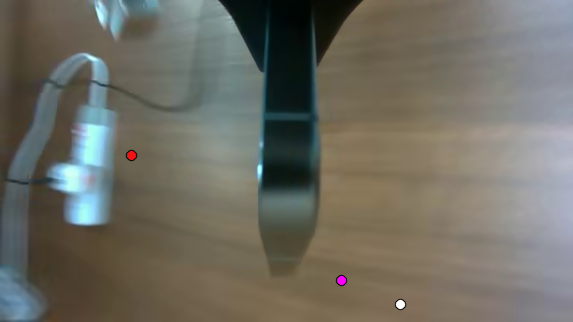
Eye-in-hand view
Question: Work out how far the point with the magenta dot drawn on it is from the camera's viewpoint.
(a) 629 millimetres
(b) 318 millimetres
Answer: b

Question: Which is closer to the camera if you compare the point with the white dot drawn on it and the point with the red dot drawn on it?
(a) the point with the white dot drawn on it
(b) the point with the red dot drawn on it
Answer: a

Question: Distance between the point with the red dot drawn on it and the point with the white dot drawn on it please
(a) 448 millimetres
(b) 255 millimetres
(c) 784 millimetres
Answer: a

